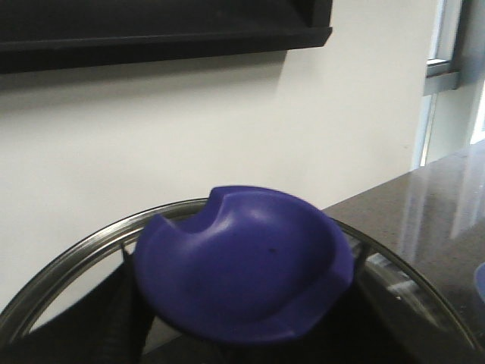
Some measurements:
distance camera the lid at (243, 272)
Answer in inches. 4 inches
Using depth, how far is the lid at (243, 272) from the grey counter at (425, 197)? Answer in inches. 28 inches
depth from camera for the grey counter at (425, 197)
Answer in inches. 28 inches
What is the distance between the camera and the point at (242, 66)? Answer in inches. 19 inches
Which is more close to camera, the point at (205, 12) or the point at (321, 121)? the point at (205, 12)
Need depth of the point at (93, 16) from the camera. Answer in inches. 12 inches
